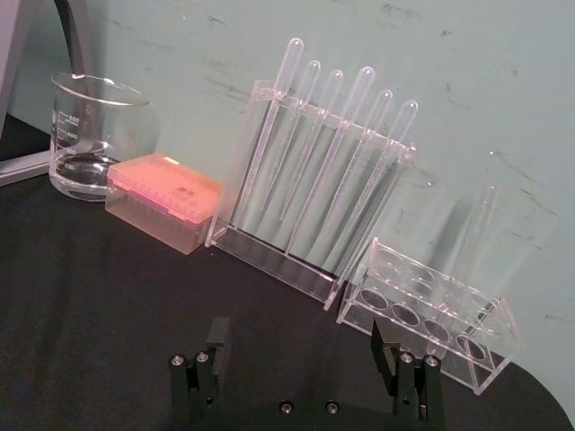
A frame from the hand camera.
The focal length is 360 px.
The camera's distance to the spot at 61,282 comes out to 11.3 inches.
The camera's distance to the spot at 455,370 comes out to 13.9 inches.
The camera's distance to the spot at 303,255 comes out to 17.4 inches.
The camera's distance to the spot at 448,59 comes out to 12.7 inches.
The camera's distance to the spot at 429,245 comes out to 15.4 inches.
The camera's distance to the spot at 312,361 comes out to 12.1 inches.
